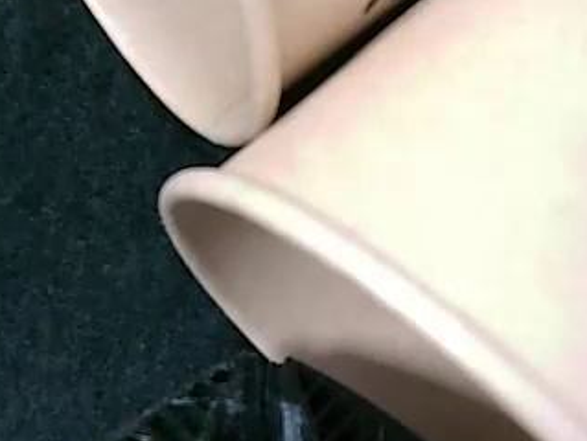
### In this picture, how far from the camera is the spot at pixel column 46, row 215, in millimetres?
137

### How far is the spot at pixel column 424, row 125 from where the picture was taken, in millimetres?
88

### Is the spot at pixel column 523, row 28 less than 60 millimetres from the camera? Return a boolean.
False

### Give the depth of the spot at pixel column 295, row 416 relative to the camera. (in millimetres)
112

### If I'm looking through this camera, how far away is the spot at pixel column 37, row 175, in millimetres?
138

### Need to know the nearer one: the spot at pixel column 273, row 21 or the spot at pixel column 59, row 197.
spot at pixel column 273, row 21

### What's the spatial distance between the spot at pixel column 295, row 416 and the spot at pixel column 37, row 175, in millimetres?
60

